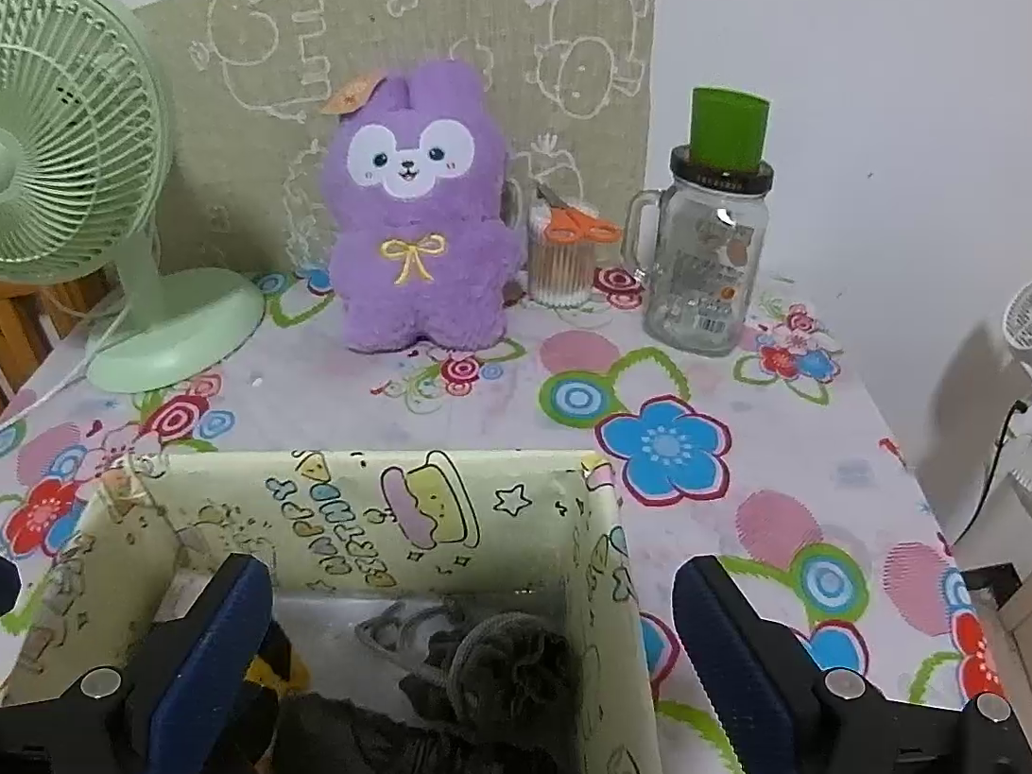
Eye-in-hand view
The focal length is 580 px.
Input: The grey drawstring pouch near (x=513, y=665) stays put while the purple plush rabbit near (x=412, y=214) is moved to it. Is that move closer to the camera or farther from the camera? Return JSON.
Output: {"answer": "closer"}
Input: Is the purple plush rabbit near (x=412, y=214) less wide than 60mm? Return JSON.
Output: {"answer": false}
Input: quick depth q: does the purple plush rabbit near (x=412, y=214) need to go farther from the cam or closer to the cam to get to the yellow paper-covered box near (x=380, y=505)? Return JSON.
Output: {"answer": "closer"}
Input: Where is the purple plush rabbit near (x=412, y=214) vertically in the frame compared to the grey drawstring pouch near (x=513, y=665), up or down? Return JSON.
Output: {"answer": "up"}
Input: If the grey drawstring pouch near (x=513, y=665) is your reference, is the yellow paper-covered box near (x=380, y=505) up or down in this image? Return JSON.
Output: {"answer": "up"}
